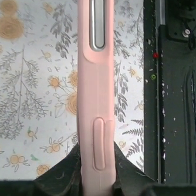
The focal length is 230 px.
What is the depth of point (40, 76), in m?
0.364
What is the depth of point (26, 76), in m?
0.360
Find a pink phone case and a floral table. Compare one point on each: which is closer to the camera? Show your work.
Pink phone case: pixel (96, 90), depth ~ 7.5 cm
Floral table: pixel (0, 90), depth ~ 34.6 cm
Compare the depths: 7.5 < 34.6
Closer: pink phone case
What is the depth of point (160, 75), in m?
0.414
